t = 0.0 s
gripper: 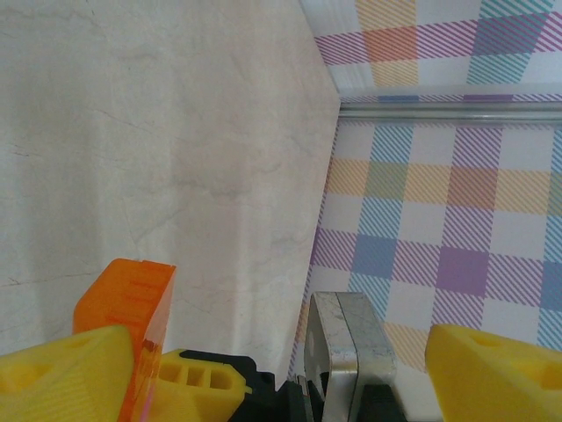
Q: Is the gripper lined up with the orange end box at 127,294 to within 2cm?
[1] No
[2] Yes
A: 1
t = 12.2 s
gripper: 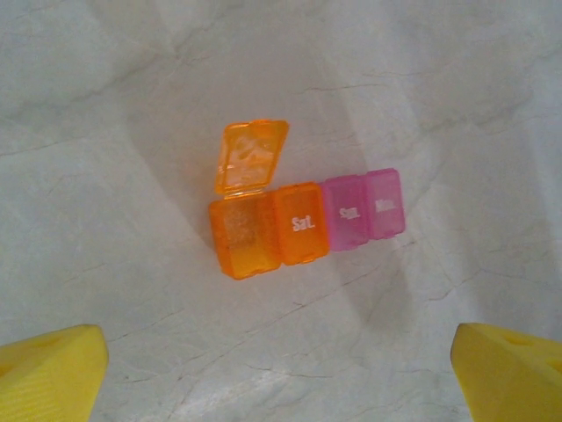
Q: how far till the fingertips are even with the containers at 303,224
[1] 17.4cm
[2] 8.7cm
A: 2
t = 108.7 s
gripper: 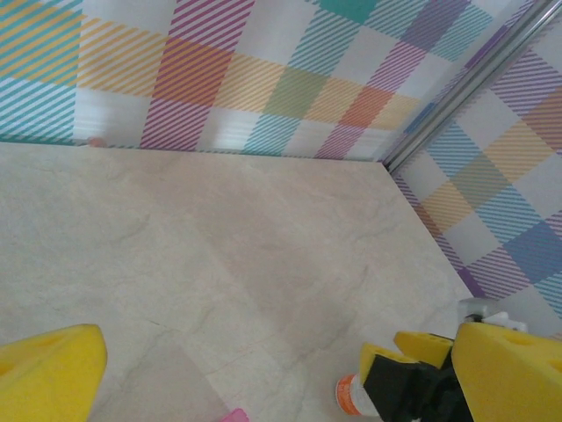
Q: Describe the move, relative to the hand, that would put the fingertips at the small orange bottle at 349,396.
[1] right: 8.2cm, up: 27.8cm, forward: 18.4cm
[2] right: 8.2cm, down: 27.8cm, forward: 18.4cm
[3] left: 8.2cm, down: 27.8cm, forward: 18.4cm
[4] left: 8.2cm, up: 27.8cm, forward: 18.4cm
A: 2
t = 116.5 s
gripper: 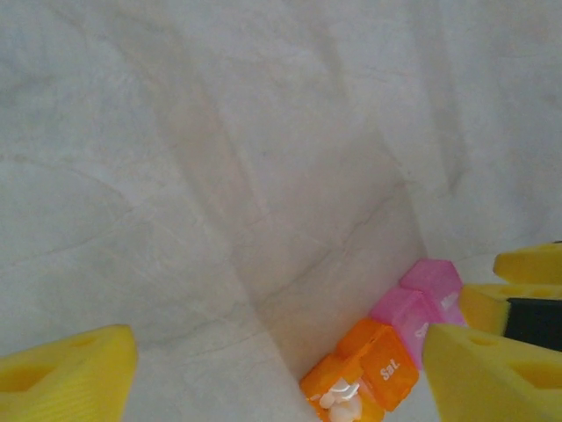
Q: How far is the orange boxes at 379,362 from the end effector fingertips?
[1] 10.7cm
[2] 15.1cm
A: 1
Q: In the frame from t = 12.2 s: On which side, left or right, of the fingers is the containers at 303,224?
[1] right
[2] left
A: 1
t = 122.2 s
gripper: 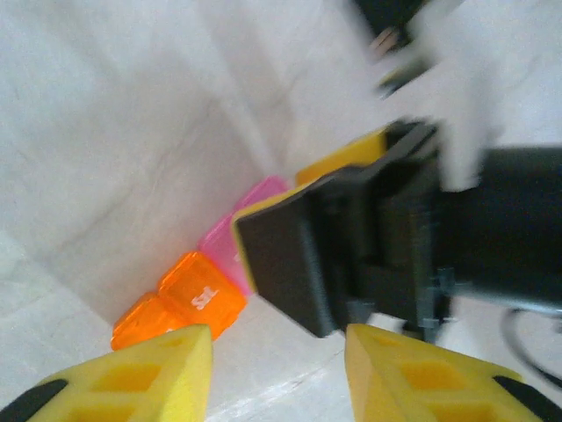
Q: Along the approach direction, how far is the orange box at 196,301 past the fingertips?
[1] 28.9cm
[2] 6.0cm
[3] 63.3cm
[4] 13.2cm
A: 2
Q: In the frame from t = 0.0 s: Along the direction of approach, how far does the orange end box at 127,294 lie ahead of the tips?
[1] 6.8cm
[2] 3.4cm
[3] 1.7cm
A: 3
